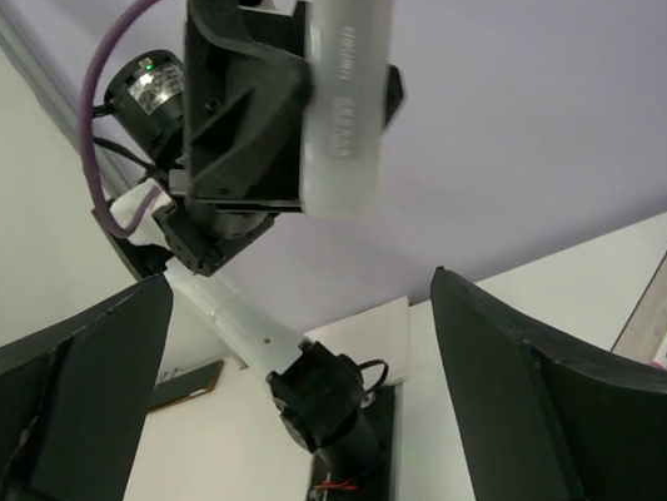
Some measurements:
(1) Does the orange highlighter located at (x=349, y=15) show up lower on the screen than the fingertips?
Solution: No.
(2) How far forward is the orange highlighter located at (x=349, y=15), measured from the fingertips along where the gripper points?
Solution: Approximately 49 millimeters.
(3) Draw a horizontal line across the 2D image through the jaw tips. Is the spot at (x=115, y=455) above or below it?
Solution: Below.
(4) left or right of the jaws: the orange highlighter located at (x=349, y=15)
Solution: Right.
